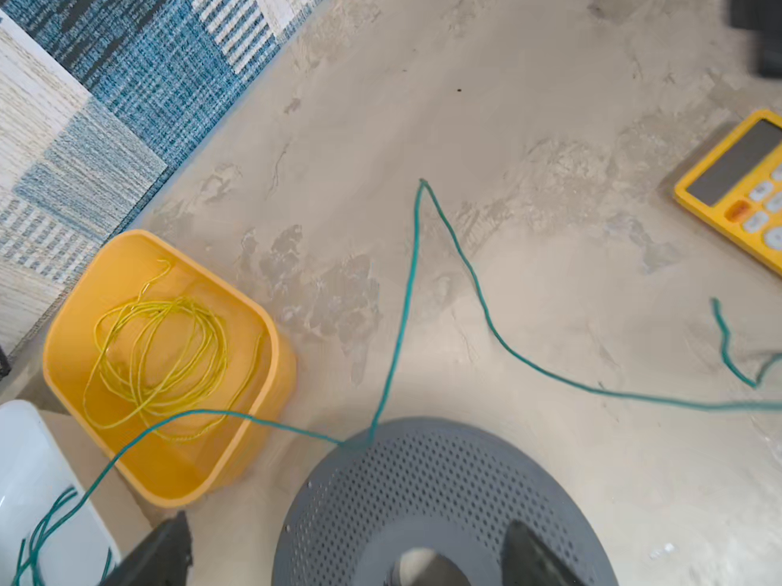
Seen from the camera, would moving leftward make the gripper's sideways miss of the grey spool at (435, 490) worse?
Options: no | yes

yes

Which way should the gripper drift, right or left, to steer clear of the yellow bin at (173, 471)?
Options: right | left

right

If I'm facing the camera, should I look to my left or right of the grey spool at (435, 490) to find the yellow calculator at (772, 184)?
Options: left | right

left

